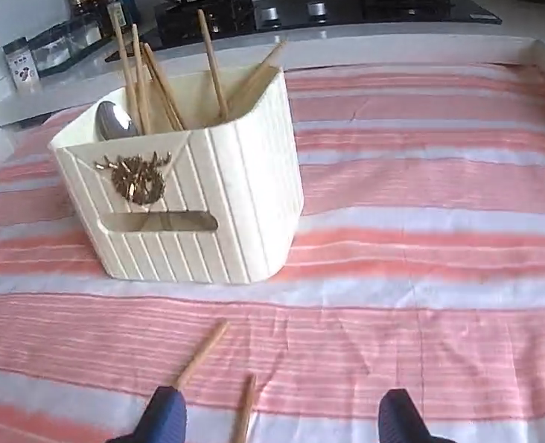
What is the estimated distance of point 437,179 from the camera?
0.396 m

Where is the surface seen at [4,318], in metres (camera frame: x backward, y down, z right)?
(-0.347, 0.079, -0.236)

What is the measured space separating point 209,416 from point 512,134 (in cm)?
42.4

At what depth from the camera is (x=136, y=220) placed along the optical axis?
322 millimetres

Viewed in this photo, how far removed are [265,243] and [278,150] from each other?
0.065m

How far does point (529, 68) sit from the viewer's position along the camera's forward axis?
24.63 inches

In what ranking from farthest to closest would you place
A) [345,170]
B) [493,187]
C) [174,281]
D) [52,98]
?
[52,98], [345,170], [493,187], [174,281]

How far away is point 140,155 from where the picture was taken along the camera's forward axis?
0.281 metres

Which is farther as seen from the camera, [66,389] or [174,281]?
[174,281]

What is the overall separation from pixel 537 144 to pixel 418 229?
0.690ft

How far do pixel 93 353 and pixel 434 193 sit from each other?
305 mm

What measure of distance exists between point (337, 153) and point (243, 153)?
0.209 meters

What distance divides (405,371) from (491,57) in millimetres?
594

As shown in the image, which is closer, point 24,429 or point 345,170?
point 24,429

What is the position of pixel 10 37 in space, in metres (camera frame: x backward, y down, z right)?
(-0.863, -0.437, -0.592)

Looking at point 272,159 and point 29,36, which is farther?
point 29,36

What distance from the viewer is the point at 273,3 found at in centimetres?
103.5

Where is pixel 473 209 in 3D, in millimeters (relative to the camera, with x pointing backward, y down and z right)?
(-355, -13, 166)

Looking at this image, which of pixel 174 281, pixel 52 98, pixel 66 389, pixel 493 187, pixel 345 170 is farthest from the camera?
pixel 52 98

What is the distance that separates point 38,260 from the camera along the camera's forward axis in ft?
1.339

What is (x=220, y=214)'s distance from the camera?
0.296 meters

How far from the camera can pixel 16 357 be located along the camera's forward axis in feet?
1.010

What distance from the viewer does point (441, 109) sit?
1.717ft
